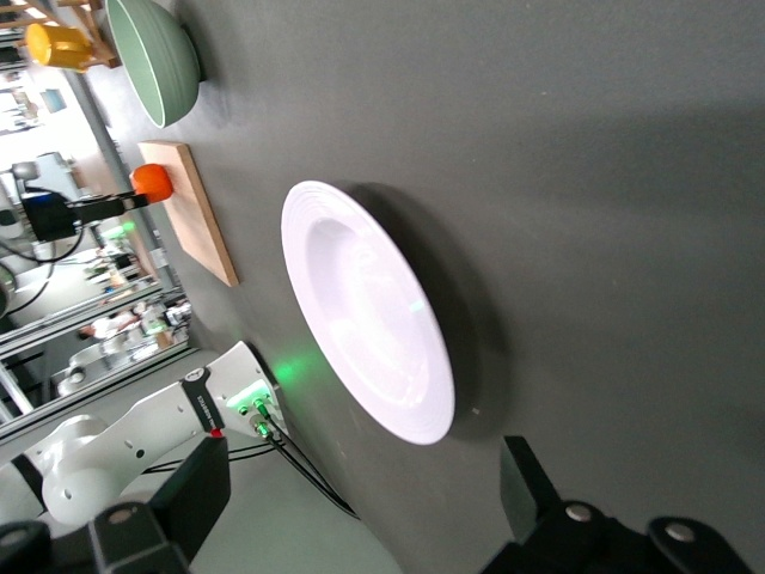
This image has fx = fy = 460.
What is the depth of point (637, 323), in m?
0.200
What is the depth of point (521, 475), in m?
0.122
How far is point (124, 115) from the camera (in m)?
0.995
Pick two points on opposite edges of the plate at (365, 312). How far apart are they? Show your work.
Real span ≈ 20.9 cm
Edge pixels: (298, 183), (437, 440)
Apparent span = √((437 − 298)² + (440 − 183)²) = 292 px
